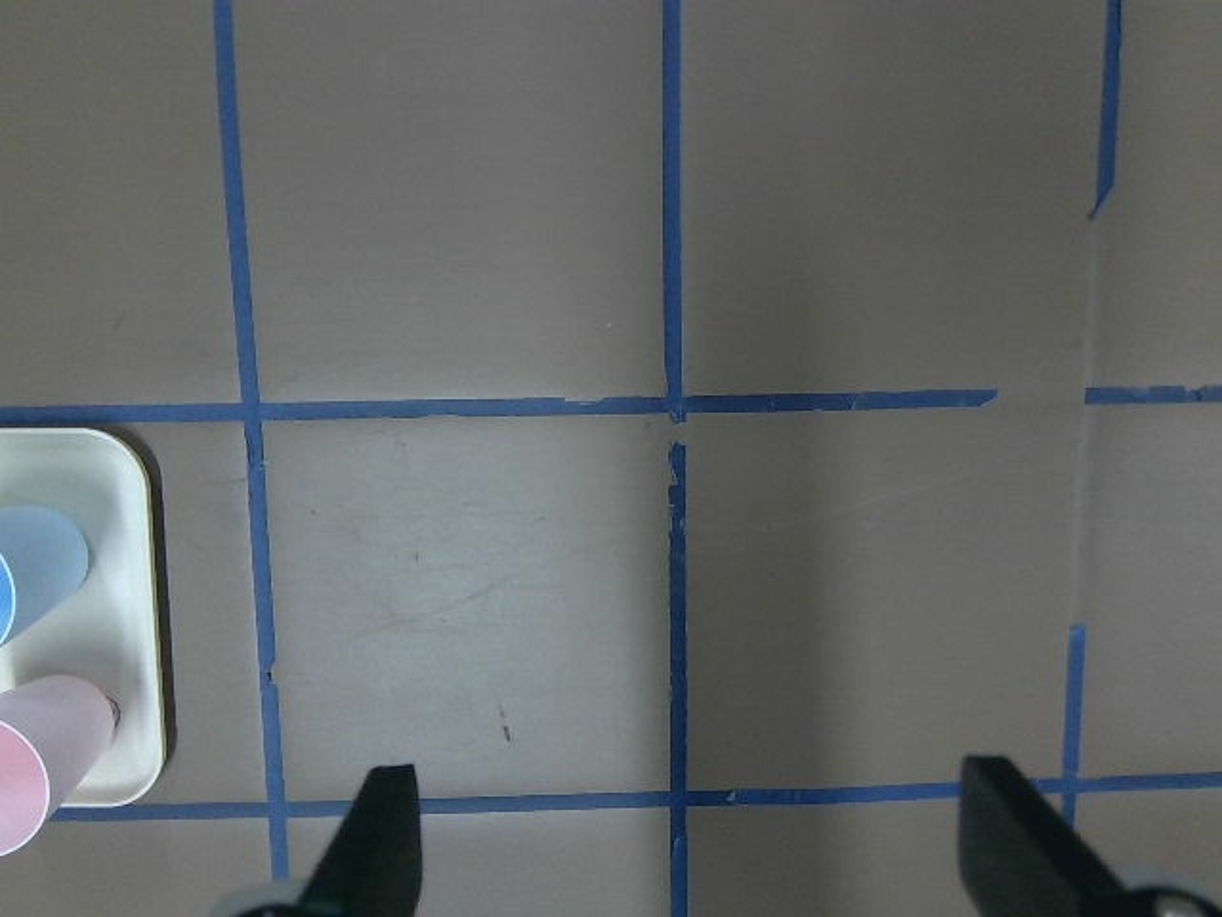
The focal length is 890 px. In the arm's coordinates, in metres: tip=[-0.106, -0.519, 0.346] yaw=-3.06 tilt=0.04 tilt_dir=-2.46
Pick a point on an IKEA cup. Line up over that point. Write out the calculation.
IKEA cup: at (58, 721)
Where the gripper would land: (620, 508)
Gap right in the picture ≈ -0.302 m
Gap up in the picture ≈ -0.100 m
Picture right, in the arm's axes = (cos(yaw), sin(yaw)) = (cos(-3.06), sin(-3.06)) = (-0.997, -0.082)
Picture up, in the arm's axes = (-sin(yaw), cos(yaw)) = (0.082, -0.997)
Move = gap right * picture right + gap up * picture up = -0.302 * (-0.997, -0.082) + (-0.100) * (0.082, -0.997) = (0.293, 0.124) m
Goal = tip + move = (-0.106, -0.519) + (0.293, 0.124) = (0.187, -0.395) m
Distance to move = sqrt(0.293^2 + 0.124^2) = 0.318 m
Lined up already (within 0.02 m)? 0.318 >= 0.02, so no
